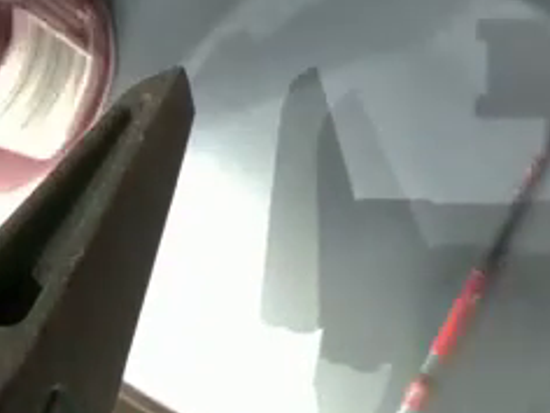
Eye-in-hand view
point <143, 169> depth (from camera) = 109 mm
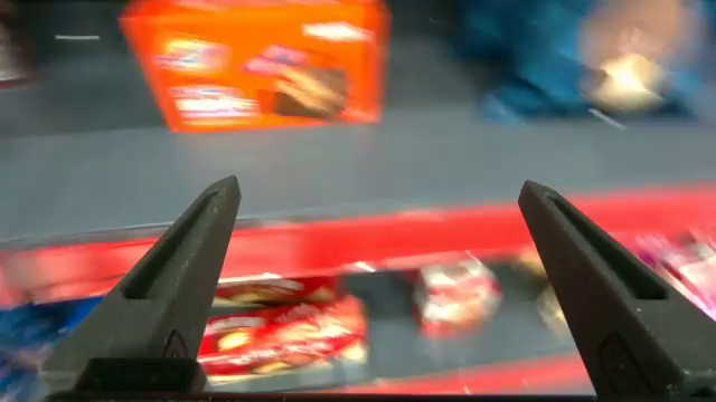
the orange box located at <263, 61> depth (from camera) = 290 mm
